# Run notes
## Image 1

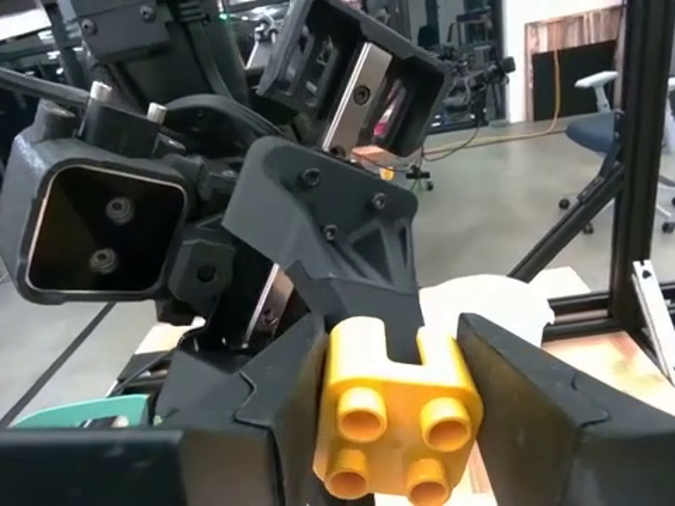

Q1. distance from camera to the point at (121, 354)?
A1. 236.6 cm

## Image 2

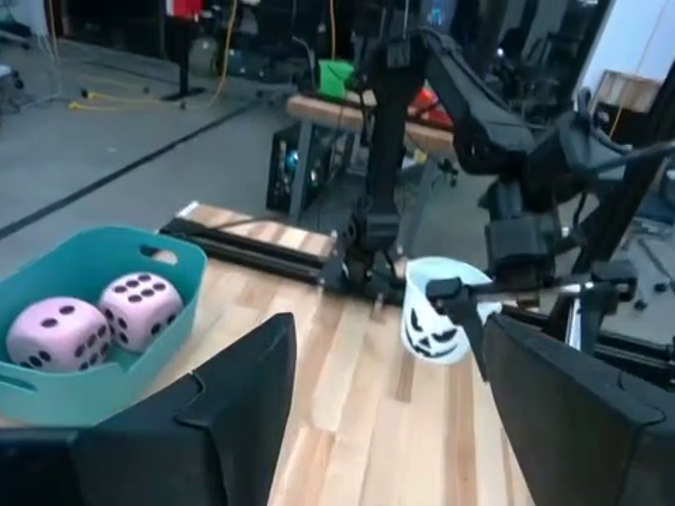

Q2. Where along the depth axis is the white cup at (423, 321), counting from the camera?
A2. 67.7 cm

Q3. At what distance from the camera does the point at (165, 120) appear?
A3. 411.5 cm

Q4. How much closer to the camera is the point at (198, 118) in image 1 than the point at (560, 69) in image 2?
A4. 429.8 cm

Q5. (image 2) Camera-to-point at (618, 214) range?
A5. 66.0 cm

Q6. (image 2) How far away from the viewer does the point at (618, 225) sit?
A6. 66.6 cm

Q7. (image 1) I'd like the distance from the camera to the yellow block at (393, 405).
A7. 8.4 cm

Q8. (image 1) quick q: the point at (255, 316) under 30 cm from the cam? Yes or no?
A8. yes

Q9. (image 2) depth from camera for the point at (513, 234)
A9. 39.5 cm

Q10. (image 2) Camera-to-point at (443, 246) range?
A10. 287.3 cm

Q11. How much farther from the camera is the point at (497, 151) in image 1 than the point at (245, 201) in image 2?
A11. 123.3 cm

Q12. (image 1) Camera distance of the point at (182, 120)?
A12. 18.4 cm

